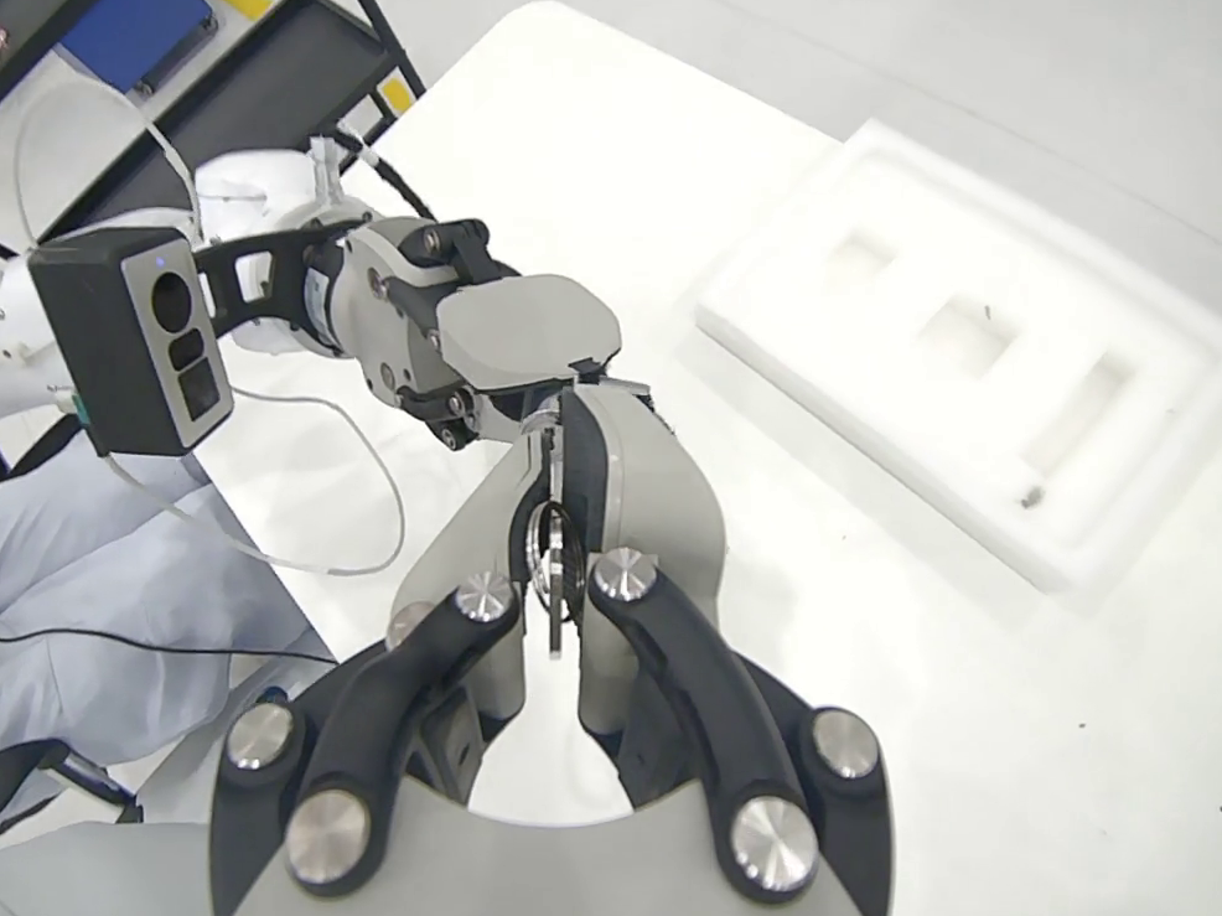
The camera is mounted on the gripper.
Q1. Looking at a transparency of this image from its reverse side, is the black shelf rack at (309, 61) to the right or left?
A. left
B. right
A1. B

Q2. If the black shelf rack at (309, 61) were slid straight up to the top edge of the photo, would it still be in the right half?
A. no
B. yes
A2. A

